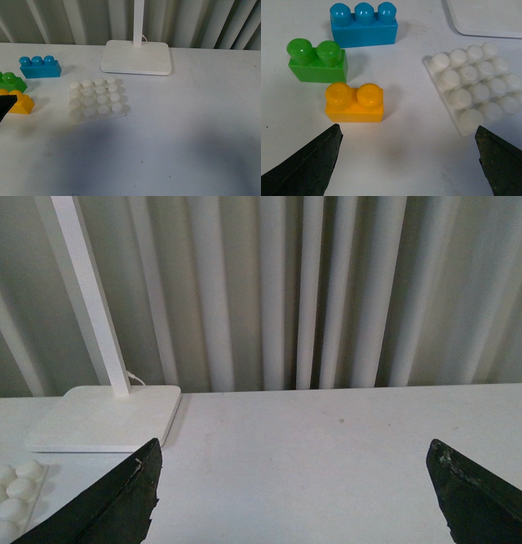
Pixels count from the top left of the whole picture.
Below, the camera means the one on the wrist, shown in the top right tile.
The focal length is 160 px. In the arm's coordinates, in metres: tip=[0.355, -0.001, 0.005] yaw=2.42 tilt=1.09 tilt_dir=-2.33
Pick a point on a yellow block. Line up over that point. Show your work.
Yellow block: pixel (354, 102)
Where the gripper would land: (390, 164)
Error right in the picture ≈ -0.043 m
Error up in the picture ≈ 0.052 m
Picture right, in the arm's axes = (cos(yaw), sin(yaw)) = (cos(2.42), sin(2.42)) = (-0.751, 0.661)
Picture up, in the arm's axes = (-sin(yaw), cos(yaw)) = (-0.661, -0.751)
Move = error right × picture right + error up × picture up = -0.043 × (-0.751, 0.661) + 0.052 × (-0.661, -0.751) = (-0.002, -0.067) m
Target = tip + move = (0.355, -0.001) + (-0.002, -0.067) = (0.353, -0.068) m
Distance to move = √((-0.002)² + (-0.067)²) = 0.067 m
Already lined up (within 0.02 m)? 0.067 ≥ 0.02, so no
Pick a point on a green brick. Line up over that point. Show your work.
Green brick: pixel (317, 61)
Where the gripper would land: (390, 164)
Error right in the picture ≈ -0.094 m
Error up in the picture ≈ 0.104 m
Picture right, in the arm's axes = (cos(yaw), sin(yaw)) = (cos(2.42), sin(2.42)) = (-0.751, 0.661)
Picture up, in the arm's axes = (-sin(yaw), cos(yaw)) = (-0.661, -0.751)
Move = error right × picture right + error up × picture up = -0.094 × (-0.751, 0.661) + 0.104 × (-0.661, -0.751) = (0.002, -0.140) m
Target = tip + move = (0.355, -0.001) + (0.002, -0.140) = (0.357, -0.141) m
Distance to move = √(0.002² + (-0.140)²) = 0.140 m
Already lined up (within 0.02 m)? 0.140 ≥ 0.02, so no
